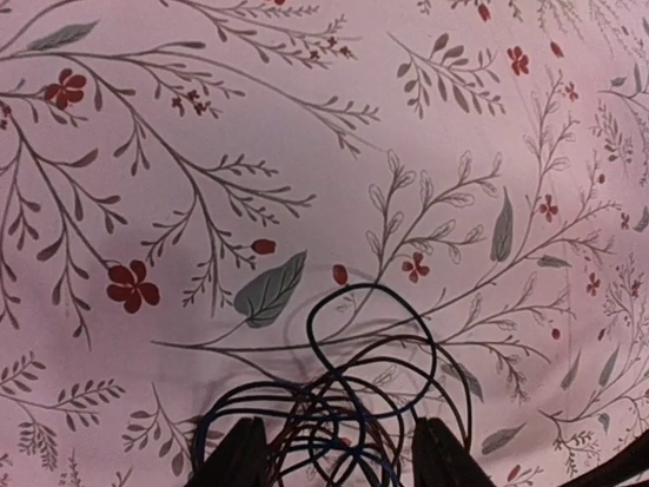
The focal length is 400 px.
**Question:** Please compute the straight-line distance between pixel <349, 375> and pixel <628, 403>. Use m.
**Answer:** approximately 0.239 m

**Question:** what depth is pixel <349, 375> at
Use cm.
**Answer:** approximately 15.4 cm

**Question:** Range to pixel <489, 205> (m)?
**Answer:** approximately 0.173 m

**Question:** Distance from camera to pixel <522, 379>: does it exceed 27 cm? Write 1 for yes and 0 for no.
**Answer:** 0

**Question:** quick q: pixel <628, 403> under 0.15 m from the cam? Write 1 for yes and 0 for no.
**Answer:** 0

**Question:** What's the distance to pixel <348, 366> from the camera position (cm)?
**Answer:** approximately 15.4 cm

